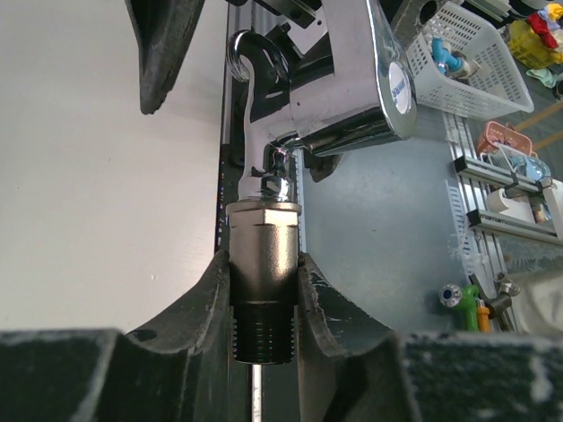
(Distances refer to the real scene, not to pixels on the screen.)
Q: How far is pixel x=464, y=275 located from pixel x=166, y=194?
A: 53.0 cm
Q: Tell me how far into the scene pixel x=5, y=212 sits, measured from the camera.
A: 38.7 cm
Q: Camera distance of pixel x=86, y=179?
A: 44.1 cm
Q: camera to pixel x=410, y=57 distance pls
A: 77.7 cm
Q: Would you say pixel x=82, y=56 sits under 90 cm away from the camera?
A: Yes
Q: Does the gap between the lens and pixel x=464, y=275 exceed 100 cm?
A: No
